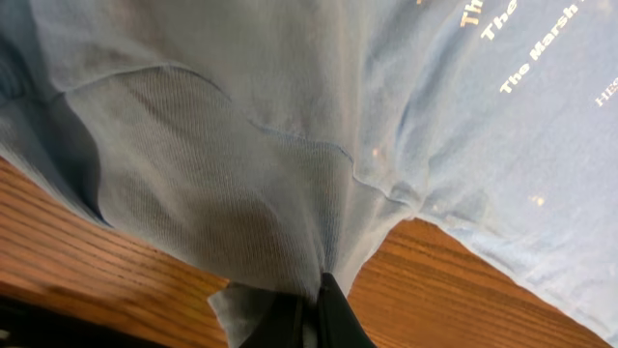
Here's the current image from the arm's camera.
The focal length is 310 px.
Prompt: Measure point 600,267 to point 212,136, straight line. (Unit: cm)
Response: 31.5 cm

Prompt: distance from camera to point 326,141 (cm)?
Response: 17.1 cm

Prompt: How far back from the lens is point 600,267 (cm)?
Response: 25.3 cm

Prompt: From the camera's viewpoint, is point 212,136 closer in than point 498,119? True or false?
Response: true

